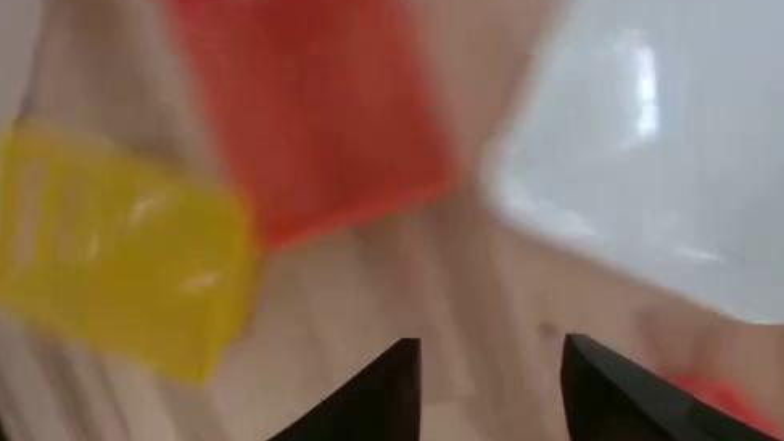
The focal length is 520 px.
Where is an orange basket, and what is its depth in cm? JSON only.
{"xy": [298, 44], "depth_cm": 31.2}
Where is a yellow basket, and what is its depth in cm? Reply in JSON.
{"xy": [123, 264], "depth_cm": 34.1}
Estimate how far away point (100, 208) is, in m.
0.340
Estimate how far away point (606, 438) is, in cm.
8.1
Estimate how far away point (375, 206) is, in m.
0.326
